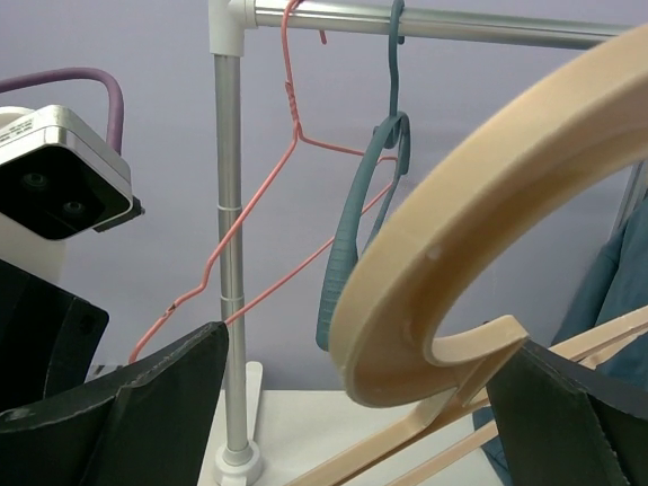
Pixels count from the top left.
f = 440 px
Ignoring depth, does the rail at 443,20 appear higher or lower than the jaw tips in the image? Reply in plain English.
In the image, the rail at 443,20 appears higher than the jaw tips.
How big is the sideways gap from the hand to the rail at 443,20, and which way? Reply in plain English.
My estimate is 0.069 metres right.
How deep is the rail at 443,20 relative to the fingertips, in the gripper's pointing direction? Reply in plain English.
The rail at 443,20 is 0.285 metres ahead.
